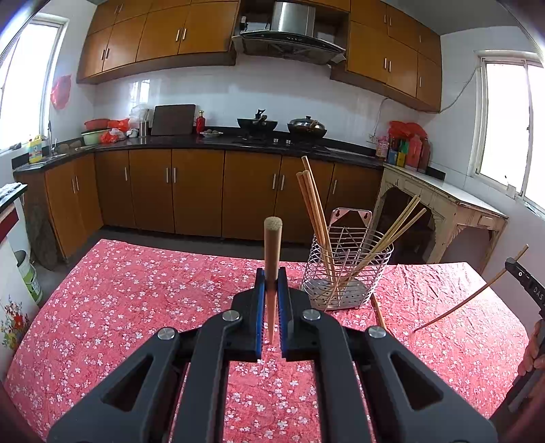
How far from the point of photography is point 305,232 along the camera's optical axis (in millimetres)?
1606

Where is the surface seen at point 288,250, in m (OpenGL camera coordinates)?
(0.126, -0.219, -1.602)

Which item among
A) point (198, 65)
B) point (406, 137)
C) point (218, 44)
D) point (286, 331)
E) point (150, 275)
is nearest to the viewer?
point (286, 331)

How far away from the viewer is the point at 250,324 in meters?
0.075

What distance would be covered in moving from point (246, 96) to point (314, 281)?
1750 mm

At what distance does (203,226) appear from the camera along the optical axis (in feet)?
4.980

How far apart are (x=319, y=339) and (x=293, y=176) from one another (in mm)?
1382

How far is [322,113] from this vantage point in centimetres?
171.1

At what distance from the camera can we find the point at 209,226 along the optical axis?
1.522 m

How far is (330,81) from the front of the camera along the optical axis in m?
1.574

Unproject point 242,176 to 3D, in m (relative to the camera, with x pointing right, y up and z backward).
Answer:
(-0.198, 0.303, -1.367)

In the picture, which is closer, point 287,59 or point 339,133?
point 287,59

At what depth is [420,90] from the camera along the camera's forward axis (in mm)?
1274

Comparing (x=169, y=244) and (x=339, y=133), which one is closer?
(x=169, y=244)

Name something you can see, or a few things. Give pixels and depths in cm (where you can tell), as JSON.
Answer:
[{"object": "chopstick", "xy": [273, 259], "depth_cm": 9.9}, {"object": "wire utensil holder", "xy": [344, 273]}]

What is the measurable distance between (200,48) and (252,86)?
607mm

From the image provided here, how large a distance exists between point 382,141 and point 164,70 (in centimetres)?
222.5

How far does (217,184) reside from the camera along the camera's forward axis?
138.1 centimetres
